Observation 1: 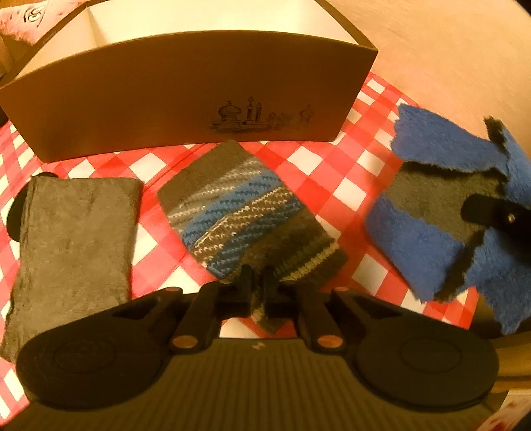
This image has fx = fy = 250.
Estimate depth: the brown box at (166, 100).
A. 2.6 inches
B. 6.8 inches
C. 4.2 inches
B. 6.8 inches
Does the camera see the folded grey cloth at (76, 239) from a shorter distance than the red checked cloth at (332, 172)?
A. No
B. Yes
B. Yes
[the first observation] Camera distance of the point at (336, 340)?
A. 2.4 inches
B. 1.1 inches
A. 2.4 inches
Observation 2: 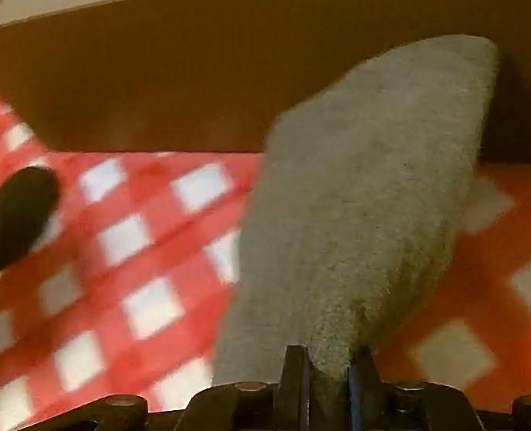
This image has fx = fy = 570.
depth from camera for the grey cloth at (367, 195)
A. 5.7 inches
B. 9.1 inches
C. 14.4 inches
A. 5.7 inches
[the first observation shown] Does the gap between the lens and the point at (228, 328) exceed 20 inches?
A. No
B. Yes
A. No
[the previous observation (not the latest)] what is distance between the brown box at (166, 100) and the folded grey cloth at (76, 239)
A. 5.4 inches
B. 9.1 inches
A. 5.4 inches
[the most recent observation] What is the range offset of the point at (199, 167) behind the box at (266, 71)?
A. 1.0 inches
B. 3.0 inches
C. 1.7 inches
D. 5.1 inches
B. 3.0 inches
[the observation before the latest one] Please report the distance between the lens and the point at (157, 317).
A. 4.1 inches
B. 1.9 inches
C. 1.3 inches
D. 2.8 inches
D. 2.8 inches
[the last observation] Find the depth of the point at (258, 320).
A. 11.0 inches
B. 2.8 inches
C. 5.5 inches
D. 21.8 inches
C. 5.5 inches
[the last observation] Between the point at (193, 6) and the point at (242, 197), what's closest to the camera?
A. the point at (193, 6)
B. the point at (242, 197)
A. the point at (193, 6)
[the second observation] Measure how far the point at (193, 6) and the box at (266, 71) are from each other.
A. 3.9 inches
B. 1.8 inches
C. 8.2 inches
B. 1.8 inches
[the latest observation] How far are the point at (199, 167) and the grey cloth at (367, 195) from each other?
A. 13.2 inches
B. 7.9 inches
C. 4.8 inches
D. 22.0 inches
B. 7.9 inches
